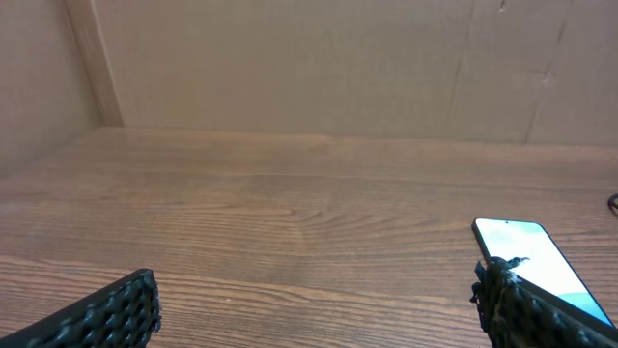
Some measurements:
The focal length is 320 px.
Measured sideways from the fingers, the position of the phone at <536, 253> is 23.3 centimetres to the right.
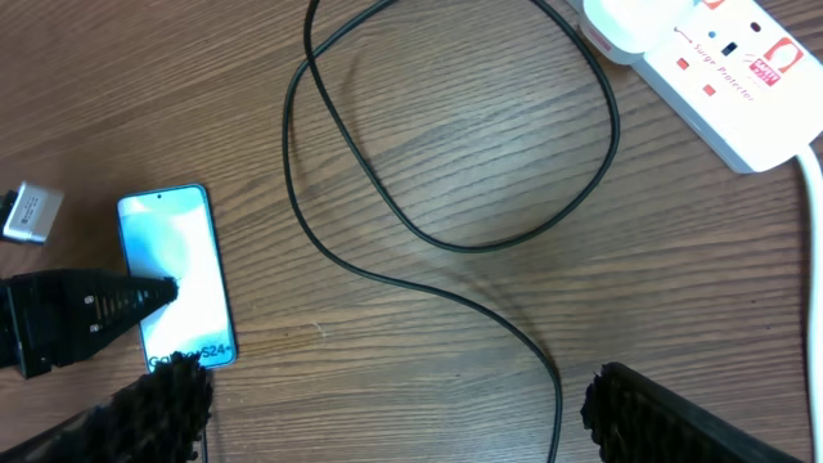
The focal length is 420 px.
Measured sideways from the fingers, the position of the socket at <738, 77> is 19.5 centimetres to the right.
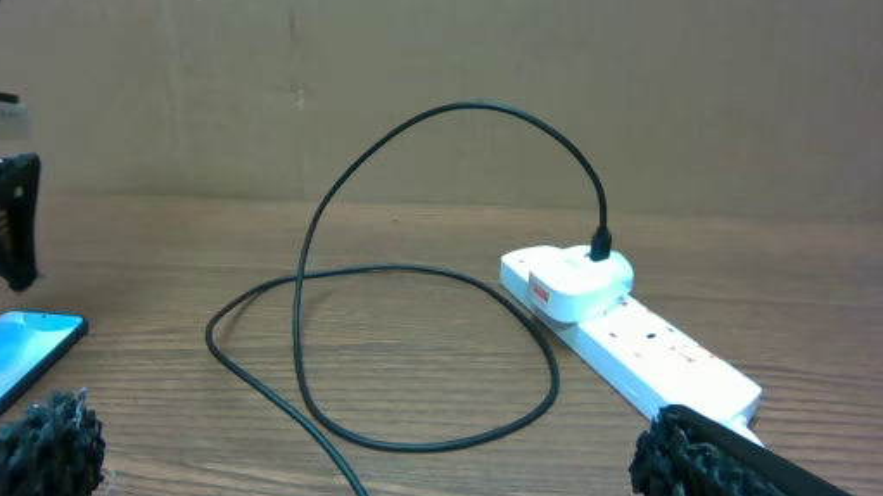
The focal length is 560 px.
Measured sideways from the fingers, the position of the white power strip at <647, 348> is 16.9 centimetres to the right.
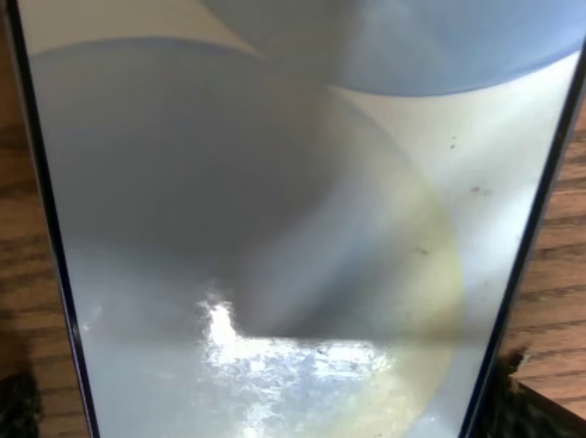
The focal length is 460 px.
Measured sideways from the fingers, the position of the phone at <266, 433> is 0.6 centimetres to the right.
